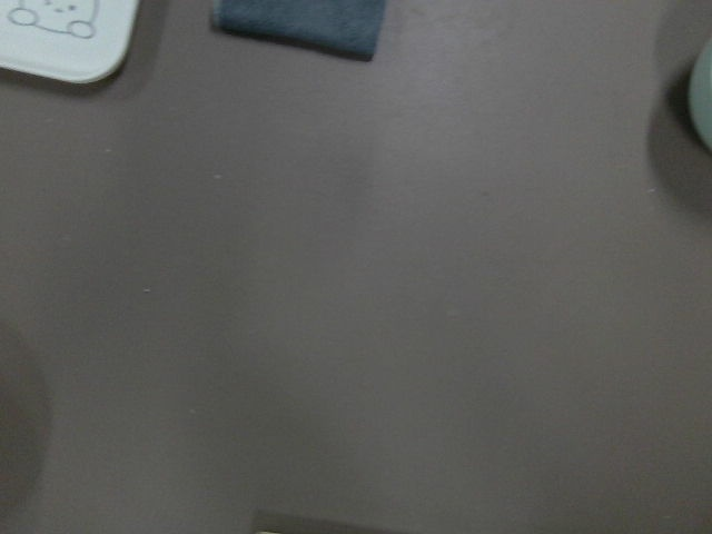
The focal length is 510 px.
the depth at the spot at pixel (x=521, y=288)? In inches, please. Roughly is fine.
Its depth is about 15 in.
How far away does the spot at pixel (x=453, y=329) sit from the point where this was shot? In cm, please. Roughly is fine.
The camera is 38 cm from the spot at pixel (x=453, y=329).
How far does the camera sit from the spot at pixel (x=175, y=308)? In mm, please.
Approximately 364 mm.
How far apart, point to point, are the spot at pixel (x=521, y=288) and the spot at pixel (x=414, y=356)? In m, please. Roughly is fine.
Close to 0.09 m.
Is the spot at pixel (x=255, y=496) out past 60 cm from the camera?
no
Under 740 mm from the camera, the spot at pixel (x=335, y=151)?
yes
